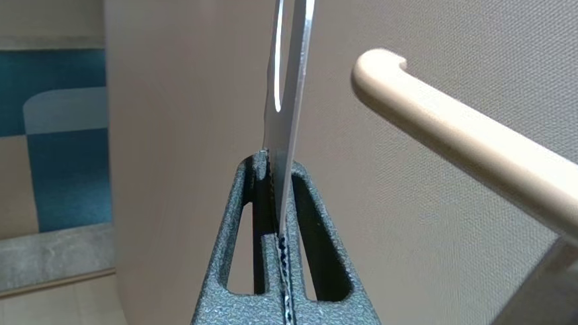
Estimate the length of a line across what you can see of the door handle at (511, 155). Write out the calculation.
True span ≈ 1.8 cm
Edges: (492, 189), (523, 136)
Apparent span = √((523 − 492)² + (189 − 136)²) = 61 px
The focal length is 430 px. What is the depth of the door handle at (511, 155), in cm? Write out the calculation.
Distance from the camera = focal length × true span / apparent span = 430 × 1.8 / 61 = 12.7 cm
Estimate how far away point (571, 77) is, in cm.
17.2
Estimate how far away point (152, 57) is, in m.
0.64
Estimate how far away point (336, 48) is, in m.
0.29
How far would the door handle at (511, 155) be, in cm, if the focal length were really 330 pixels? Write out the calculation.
Distance from the camera = focal length × true span / apparent span = 330 × 1.8 / 61 = 9.7 cm
